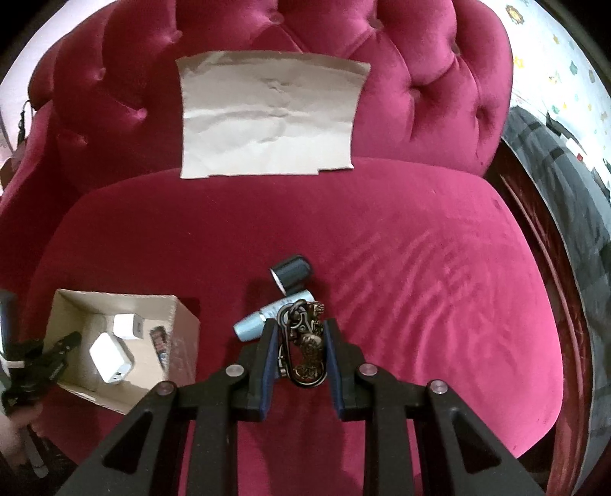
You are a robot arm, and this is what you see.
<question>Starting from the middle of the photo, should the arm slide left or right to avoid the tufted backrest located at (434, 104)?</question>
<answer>left</answer>
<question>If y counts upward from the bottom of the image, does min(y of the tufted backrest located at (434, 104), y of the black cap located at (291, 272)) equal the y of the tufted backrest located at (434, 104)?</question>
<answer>no</answer>
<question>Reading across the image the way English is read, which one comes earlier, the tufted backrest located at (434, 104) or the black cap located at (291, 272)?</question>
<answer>the black cap</answer>
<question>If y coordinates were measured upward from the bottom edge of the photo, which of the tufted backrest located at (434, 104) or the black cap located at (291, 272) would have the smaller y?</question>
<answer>the black cap</answer>
